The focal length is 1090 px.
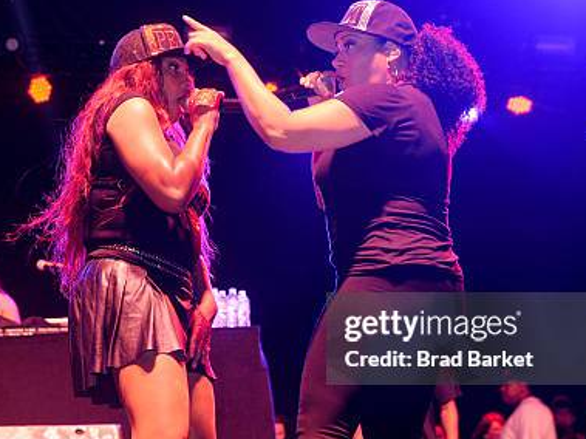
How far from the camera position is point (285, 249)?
36.8 ft

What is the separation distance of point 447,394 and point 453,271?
0.46 metres

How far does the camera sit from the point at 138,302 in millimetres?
3019

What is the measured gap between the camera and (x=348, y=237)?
317 cm

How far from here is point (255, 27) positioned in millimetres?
9237

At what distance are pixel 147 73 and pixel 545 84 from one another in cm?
719

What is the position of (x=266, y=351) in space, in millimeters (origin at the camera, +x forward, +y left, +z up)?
(11139, 270, -1358)

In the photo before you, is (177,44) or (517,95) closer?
(177,44)

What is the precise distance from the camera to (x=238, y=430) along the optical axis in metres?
4.97

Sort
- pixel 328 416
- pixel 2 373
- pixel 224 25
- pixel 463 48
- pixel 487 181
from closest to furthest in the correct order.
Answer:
1. pixel 328 416
2. pixel 463 48
3. pixel 2 373
4. pixel 224 25
5. pixel 487 181

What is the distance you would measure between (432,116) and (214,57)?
68 centimetres

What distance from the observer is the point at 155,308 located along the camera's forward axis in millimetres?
3027

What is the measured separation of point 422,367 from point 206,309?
2.27 feet

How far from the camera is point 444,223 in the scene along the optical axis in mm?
3270

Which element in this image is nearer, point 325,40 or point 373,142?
point 373,142

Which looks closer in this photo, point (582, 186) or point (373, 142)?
point (373, 142)

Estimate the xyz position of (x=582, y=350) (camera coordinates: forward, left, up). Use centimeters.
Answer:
(1178, -309, -140)

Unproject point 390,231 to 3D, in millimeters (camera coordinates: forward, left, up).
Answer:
(3118, -278, -33)

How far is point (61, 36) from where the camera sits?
8.90 m

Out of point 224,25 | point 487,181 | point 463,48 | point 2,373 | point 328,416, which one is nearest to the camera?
point 328,416

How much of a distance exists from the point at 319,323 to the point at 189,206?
0.59 metres

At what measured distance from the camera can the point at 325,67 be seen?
9316 mm

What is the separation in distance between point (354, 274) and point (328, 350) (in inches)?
10.3
